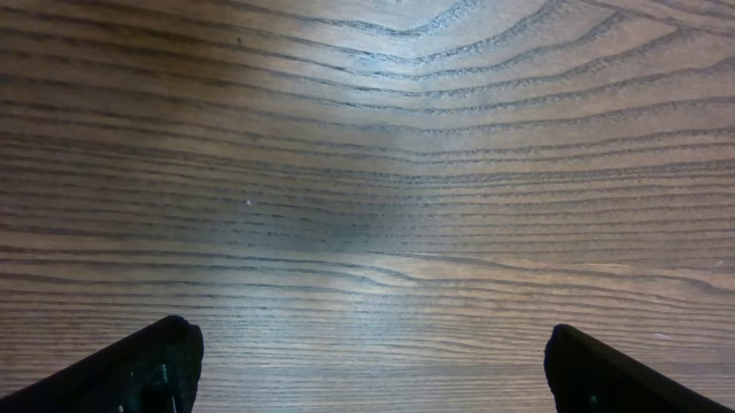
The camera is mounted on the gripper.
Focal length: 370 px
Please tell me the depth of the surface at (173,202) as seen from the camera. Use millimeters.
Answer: 152
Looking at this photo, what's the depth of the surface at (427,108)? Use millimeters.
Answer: 155
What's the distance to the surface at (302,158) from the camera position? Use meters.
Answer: 0.155
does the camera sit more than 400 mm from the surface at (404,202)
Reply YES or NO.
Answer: NO
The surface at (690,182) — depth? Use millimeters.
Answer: 195
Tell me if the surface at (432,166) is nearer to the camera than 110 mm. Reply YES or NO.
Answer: NO
